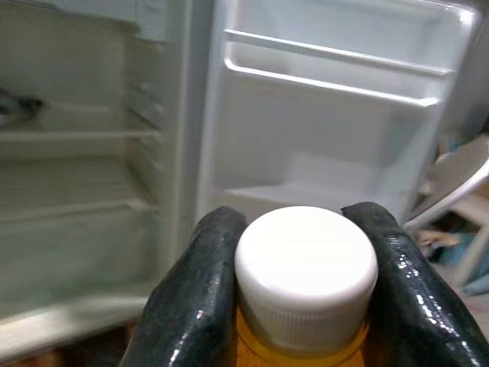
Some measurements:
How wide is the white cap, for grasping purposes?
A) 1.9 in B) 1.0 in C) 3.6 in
B)
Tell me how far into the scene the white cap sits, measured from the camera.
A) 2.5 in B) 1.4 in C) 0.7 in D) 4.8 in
A)
